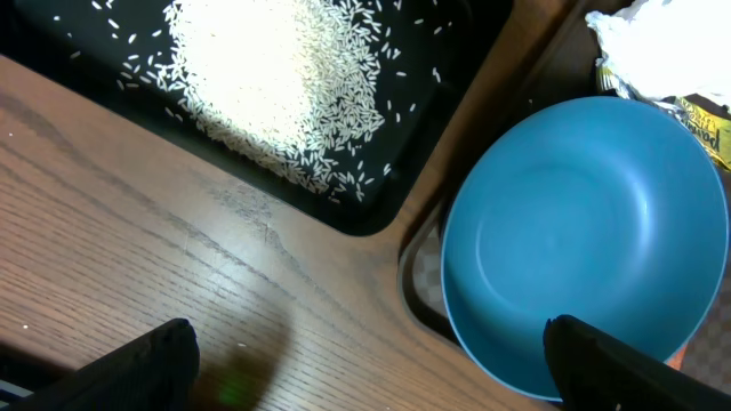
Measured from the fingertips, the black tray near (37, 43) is 10.5 in away.
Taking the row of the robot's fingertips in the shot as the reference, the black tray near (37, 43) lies above it.
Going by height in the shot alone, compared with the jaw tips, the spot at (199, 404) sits lower.
